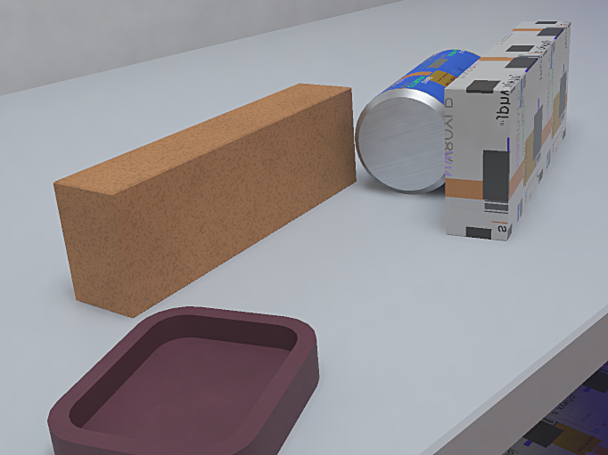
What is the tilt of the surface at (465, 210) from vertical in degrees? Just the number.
0
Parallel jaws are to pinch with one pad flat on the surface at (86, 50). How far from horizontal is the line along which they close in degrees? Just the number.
0
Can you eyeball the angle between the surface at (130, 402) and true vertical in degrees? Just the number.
90
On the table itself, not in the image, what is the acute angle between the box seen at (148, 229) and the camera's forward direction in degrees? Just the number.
36
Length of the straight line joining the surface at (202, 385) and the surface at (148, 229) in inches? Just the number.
3.7
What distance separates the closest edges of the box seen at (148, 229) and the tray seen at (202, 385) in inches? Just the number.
1.3
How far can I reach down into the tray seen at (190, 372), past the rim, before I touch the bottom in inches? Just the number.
0.4
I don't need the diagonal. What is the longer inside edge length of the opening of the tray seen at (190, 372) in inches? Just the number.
3.2
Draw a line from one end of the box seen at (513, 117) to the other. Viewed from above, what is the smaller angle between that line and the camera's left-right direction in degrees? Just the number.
65
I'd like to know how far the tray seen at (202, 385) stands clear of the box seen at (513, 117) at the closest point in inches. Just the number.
5.5
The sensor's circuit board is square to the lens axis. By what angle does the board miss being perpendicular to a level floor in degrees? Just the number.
23
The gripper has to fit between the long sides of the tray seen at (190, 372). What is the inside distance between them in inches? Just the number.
2.5
